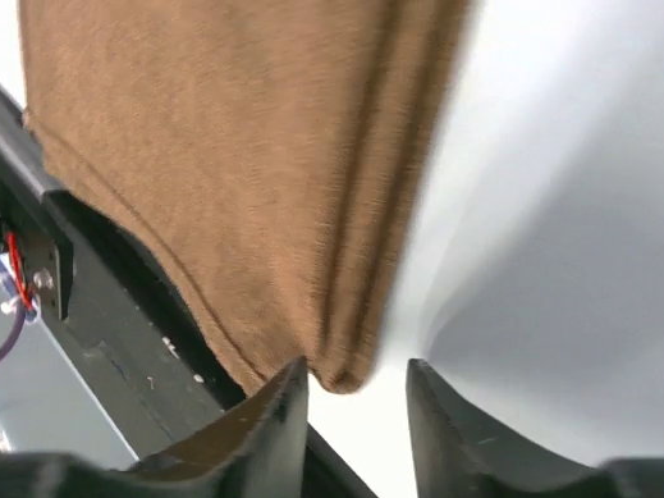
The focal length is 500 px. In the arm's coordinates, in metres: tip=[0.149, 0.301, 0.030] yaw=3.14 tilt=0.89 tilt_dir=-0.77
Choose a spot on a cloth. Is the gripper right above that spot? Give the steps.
Cloth: pixel (248, 135)
Spot straight below the gripper: (402, 339)
Gap right in the image ≈ -0.055 m
Gap up in the image ≈ 0.066 m
Image right, in the arm's axes = (cos(yaw), sin(yaw)) = (cos(3.14), sin(3.14)) = (-1.000, 0.002)
Image up, in the arm's axes = (-sin(yaw), cos(yaw)) = (-0.002, -1.000)
Move = gap right × image right + gap up × image up = -0.055 × (-1.000, 0.002) + 0.066 × (-0.002, -1.000) = (0.055, -0.066) m
Target = tip + move = (0.149, 0.301) + (0.055, -0.066) = (0.204, 0.235) m
Distance to move = √(0.055² + (-0.066)²) = 0.086 m
Lined up (within 0.02 m)? 0.086 ≥ 0.02, so no
